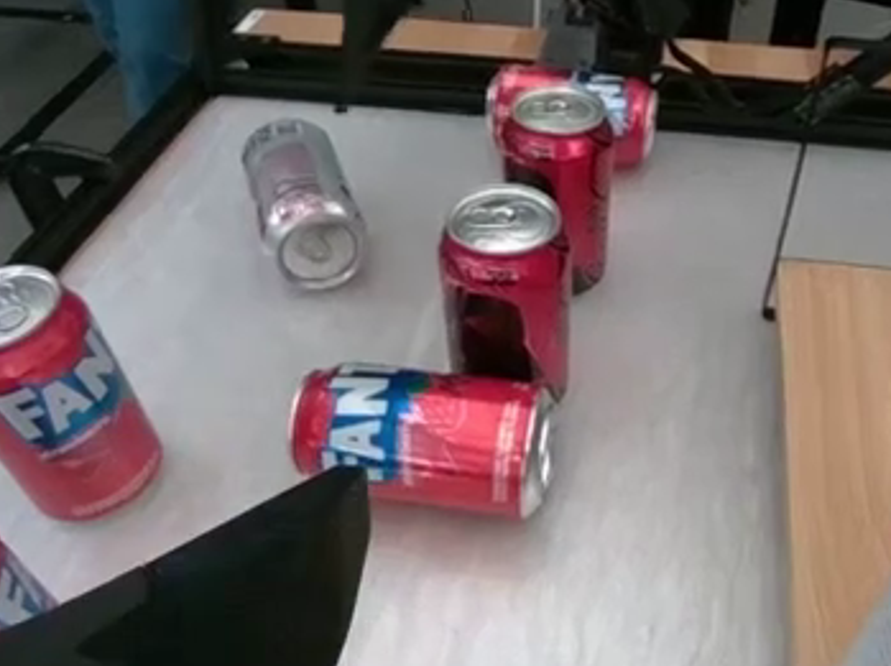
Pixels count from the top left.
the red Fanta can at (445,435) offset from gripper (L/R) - Left by 63 millimetres
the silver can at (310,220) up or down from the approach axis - Down
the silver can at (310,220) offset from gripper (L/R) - Left by 162 millimetres
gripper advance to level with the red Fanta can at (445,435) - 249 millimetres
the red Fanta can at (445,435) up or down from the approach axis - Down
